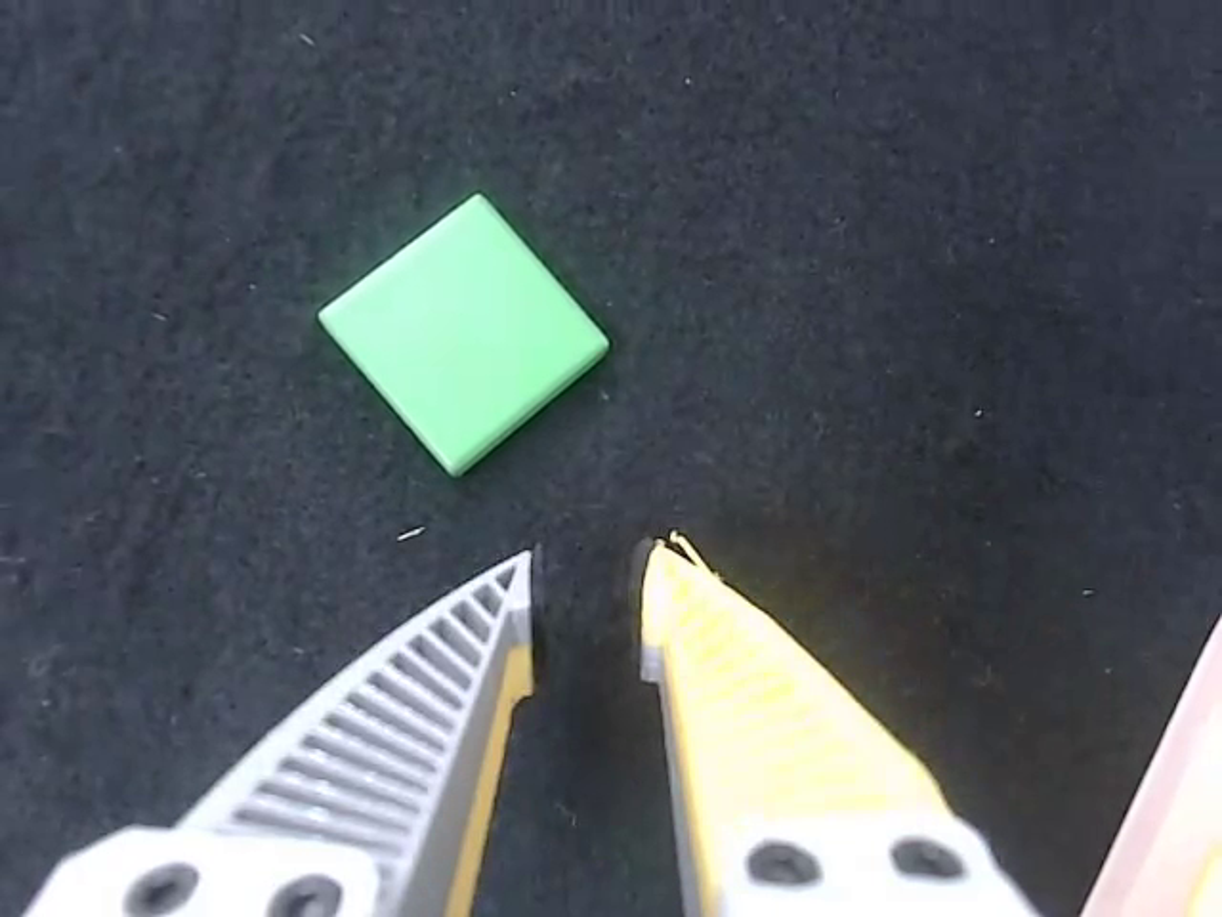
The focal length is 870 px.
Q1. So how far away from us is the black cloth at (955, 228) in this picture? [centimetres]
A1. 15.9 centimetres

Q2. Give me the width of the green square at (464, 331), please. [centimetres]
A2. 3.3 centimetres

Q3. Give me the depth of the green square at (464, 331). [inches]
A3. 5.5 inches

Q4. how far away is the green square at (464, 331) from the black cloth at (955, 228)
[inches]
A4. 3.6 inches

